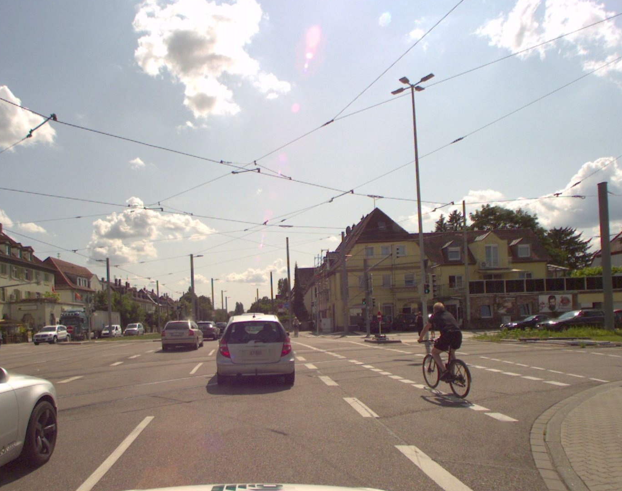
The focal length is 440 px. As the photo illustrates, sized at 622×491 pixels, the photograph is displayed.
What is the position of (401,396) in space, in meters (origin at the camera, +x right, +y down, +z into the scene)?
(1.63, 2.78, 8.19)

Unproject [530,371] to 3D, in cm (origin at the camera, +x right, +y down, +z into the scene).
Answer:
(547, 323, 1187)

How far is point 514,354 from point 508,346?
4.05 meters

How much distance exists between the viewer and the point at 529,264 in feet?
159

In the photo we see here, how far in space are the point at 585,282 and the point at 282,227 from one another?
115 ft

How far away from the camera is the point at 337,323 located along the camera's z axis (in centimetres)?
4504

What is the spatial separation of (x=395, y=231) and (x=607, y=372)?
36.1 metres

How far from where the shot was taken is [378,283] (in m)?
46.0

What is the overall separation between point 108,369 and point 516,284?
1499 inches

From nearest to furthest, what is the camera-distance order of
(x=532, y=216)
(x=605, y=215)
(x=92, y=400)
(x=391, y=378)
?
1. (x=92, y=400)
2. (x=391, y=378)
3. (x=605, y=215)
4. (x=532, y=216)

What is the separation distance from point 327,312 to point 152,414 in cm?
4489

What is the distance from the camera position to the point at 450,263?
4694 cm

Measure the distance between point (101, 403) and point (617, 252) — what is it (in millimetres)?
61658

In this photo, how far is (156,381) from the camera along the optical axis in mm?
10119

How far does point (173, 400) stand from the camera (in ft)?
24.2

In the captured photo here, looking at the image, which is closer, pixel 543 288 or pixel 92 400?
pixel 92 400

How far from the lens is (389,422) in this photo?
20.4 ft

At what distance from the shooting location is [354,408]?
703 centimetres

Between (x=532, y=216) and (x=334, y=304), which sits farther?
(x=532, y=216)

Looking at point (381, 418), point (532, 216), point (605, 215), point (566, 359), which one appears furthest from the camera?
point (532, 216)

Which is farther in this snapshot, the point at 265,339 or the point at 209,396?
the point at 265,339

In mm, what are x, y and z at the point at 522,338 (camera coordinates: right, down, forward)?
(10875, 4993, 24785)

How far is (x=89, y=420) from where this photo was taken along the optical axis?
579cm
